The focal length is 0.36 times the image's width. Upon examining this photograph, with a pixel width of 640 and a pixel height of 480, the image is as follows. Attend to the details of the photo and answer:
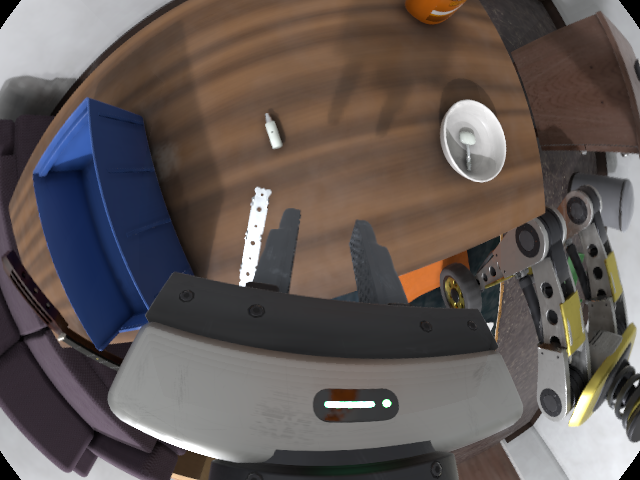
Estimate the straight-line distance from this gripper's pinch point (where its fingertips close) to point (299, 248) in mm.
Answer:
82

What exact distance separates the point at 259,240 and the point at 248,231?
1.5 centimetres

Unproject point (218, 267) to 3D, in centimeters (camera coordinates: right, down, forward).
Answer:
(-11.0, 3.0, 23.3)

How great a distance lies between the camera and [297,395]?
0.04 meters

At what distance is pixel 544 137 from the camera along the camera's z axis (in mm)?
458

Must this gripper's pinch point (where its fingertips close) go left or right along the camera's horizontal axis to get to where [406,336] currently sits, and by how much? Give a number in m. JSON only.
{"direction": "right", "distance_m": 0.021}

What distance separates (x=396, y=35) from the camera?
0.560ft

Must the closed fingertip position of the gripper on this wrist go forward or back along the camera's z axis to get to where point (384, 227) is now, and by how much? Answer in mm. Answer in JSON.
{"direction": "forward", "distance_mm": 73}

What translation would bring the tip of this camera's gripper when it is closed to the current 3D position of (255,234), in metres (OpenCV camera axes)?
(-0.068, 0.003, 0.071)

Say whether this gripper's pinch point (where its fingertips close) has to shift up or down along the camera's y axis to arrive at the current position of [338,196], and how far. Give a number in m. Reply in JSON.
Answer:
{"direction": "up", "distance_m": 0.033}

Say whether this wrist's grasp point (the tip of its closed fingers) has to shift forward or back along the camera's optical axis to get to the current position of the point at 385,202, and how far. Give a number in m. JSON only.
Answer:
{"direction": "forward", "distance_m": 0.067}

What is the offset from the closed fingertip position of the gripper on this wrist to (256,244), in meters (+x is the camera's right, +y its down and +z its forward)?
(-0.068, 0.013, 0.074)

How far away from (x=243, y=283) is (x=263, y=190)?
10.1 centimetres

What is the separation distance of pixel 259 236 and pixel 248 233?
0.46 inches

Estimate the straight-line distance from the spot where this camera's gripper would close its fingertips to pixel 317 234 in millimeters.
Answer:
74

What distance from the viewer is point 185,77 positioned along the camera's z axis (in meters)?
0.18

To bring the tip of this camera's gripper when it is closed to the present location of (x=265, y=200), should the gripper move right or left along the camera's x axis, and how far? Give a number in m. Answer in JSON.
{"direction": "left", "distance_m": 0.056}

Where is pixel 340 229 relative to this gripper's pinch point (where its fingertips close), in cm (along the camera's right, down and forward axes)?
(1.6, -0.2, 7.3)

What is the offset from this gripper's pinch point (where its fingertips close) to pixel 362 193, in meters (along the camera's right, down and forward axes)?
(0.037, -0.036, 0.064)

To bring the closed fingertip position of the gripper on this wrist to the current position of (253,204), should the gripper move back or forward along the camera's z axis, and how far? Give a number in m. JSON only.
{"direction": "forward", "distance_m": 0.063}
